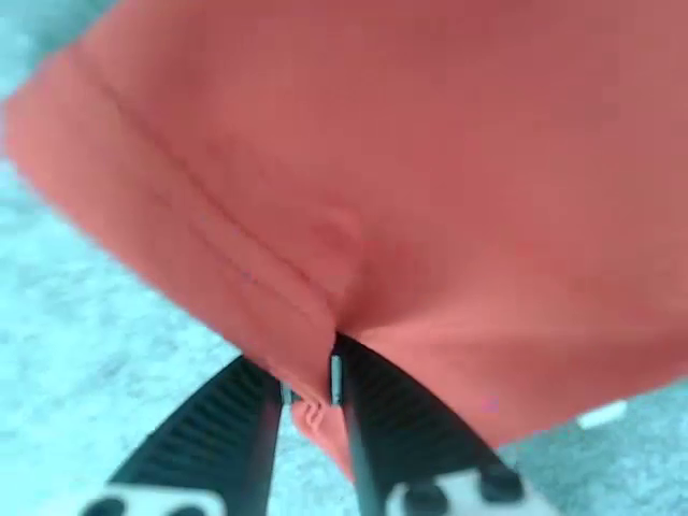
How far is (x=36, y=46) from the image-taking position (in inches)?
3.41

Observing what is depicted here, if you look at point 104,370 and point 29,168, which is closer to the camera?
point 29,168

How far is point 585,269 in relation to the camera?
0.397 feet

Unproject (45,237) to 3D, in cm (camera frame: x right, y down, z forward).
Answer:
(-6.6, -0.5, 10.8)

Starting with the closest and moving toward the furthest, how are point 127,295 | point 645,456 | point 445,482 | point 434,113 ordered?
point 445,482, point 434,113, point 127,295, point 645,456

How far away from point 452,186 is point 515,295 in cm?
3.6

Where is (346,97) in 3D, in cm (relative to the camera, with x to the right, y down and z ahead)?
(0.1, -3.2, 9.5)

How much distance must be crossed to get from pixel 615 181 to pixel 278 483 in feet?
0.45

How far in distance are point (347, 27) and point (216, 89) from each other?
2.7 centimetres

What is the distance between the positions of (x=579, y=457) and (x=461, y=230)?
11.3 centimetres

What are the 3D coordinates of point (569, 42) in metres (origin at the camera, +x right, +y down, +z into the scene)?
(0.044, -0.042, 0.094)

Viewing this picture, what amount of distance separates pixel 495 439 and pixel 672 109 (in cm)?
9.8

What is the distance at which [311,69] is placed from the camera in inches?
3.60

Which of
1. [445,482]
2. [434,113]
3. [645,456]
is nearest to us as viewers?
[445,482]

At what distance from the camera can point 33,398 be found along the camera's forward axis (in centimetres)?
13.6

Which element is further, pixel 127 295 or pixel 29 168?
pixel 127 295

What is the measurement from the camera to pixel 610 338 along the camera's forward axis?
132 millimetres

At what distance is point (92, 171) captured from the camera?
0.09 metres

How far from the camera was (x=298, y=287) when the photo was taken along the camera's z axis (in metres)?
0.12

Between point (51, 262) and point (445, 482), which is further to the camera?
point (51, 262)

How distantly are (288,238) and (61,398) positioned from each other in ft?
0.28

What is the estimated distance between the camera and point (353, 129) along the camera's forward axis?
98 mm

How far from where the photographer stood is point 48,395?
136 millimetres
